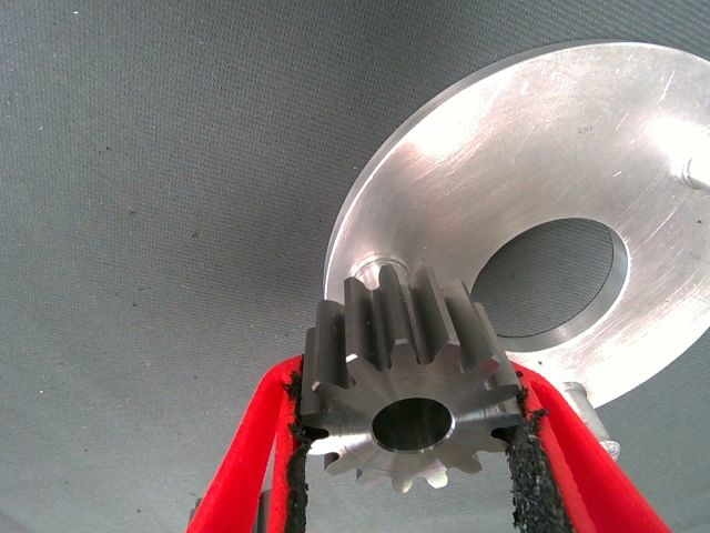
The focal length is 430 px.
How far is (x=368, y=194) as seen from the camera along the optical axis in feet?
0.356

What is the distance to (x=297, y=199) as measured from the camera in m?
0.112

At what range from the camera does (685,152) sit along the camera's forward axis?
0.111 m

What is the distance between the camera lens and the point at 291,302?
129 millimetres

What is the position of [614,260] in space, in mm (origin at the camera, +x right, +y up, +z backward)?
(79, 3, -135)

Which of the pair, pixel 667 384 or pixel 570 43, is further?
pixel 667 384

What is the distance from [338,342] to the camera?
0.082 meters

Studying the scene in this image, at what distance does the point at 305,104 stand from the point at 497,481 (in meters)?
0.184

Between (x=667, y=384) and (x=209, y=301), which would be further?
(x=667, y=384)

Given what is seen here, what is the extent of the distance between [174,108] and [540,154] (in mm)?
88

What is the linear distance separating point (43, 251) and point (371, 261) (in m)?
0.085

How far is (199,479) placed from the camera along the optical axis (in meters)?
0.171

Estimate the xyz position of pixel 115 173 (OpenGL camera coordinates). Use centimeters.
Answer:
(-5.9, 2.3, -10.3)

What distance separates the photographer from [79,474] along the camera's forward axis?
160 mm

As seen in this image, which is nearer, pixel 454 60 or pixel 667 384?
pixel 454 60

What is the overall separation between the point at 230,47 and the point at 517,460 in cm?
10.1

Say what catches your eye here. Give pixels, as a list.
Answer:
- carrier pins [378, 269]
- planetary gears [407, 399]

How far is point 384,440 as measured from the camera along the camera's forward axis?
83 mm
